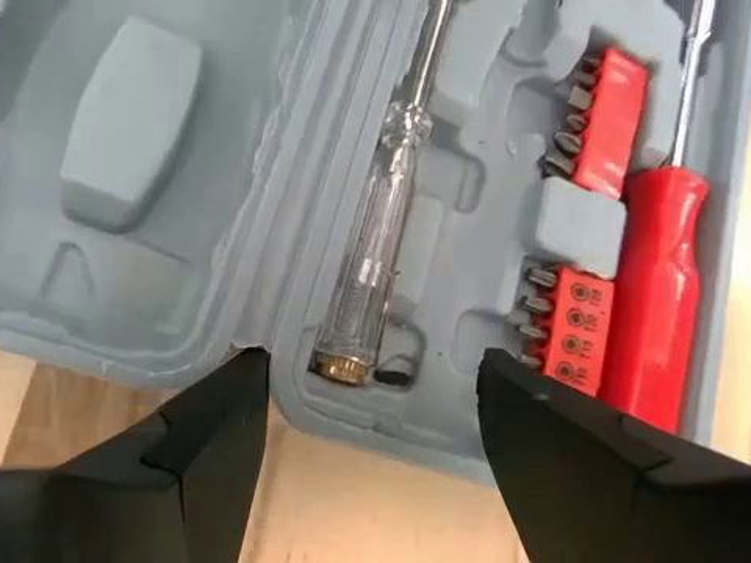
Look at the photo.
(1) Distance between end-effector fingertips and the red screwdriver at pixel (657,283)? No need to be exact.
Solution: 8 centimetres
